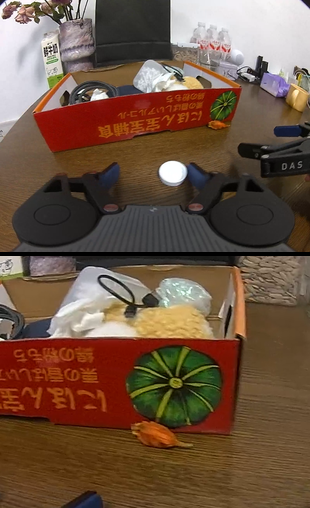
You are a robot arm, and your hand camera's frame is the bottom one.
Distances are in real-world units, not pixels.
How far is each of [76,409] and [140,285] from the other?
16.9 cm

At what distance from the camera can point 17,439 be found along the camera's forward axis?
0.23 m

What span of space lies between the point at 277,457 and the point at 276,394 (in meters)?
0.08

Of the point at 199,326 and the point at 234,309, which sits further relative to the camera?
the point at 199,326

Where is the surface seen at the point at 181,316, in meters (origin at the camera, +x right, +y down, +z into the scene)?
(0.021, -0.055, 0.277)

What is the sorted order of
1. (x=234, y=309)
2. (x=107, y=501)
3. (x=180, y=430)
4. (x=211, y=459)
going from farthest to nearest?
(x=234, y=309) > (x=180, y=430) > (x=211, y=459) > (x=107, y=501)

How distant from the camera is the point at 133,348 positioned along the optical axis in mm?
193

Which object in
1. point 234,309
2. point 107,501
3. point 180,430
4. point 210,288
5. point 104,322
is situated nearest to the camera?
point 107,501

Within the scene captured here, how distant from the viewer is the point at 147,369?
19.9 centimetres

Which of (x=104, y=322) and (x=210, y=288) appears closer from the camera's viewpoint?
(x=104, y=322)

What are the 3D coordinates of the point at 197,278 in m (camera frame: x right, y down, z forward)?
(0.048, -0.125, 0.385)

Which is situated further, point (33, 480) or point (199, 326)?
point (199, 326)

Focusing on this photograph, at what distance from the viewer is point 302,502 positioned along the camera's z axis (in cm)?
16.2

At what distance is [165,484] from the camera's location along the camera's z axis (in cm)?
18.5

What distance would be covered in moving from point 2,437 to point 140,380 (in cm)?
12.0

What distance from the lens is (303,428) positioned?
0.22 metres

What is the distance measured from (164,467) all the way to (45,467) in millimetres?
78

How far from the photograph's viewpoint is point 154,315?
10.92 inches

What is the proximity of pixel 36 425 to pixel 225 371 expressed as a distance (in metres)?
0.15

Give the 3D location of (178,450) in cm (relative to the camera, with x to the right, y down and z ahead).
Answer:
(1.5, 4.3, 20.9)

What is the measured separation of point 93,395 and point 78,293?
5.26 inches

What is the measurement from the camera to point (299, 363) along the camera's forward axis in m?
0.30

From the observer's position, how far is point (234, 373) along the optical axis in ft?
0.63
